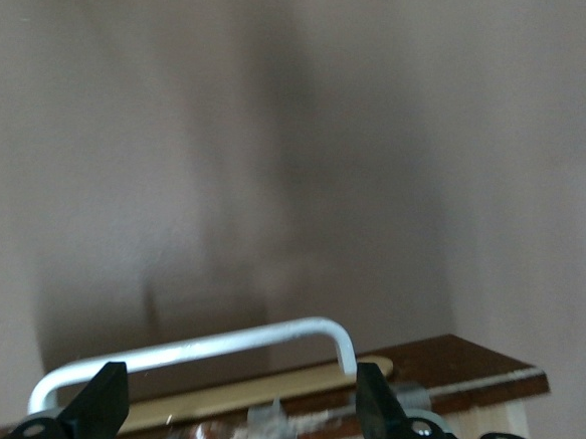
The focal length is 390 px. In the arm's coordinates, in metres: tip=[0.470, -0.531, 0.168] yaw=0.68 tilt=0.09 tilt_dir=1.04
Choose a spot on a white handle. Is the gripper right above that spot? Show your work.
White handle: at (151, 357)
Going straight down, the gripper lands at: (238, 286)
Gap right in the image ~ -0.058 m
Gap up in the image ~ -0.027 m
Image right, in the arm's axes = (cos(yaw), sin(yaw)) = (cos(0.68), sin(0.68)) = (0.778, 0.629)
Image up, in the arm's axes = (-sin(yaw), cos(yaw)) = (-0.629, 0.778)
Move = gap right * image right + gap up * image up = -0.058 * (0.778, 0.629) + (-0.027) * (-0.629, 0.778) = (-0.028, -0.057) m
Target = tip + move = (0.470, -0.531) + (-0.028, -0.057) = (0.442, -0.588) m
Length of the move = sqrt((-0.028)**2 + (-0.057)**2) = 0.064 m
Lined up (within 0.02 m)? 0.064 >= 0.02, so no
